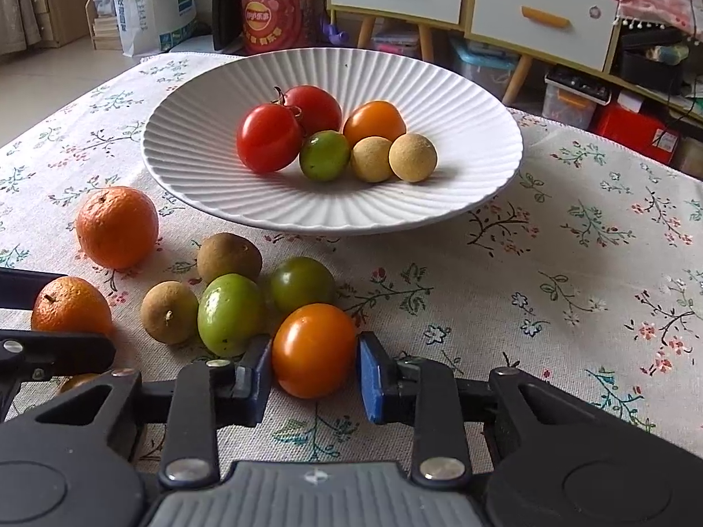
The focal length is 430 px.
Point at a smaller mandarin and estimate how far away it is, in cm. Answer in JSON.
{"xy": [70, 306], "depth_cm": 14.5}
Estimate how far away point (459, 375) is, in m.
0.15
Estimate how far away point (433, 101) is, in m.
0.26
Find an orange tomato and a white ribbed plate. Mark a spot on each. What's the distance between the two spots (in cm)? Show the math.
Orange tomato: at (313, 350), depth ≈ 12.5 cm
White ribbed plate: at (480, 198), depth ≈ 16.4 cm
Difference in the image plane ≈ 8.3 cm
Depth difference = 16.4 - 12.5 = 3.9 cm
Total distance = √(difference in the image plane² + depth difference²) = √(8.3² + 3.9²) = 9.2 cm
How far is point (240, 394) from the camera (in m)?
0.09
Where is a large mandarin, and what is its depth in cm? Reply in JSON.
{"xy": [117, 227], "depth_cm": 17.9}
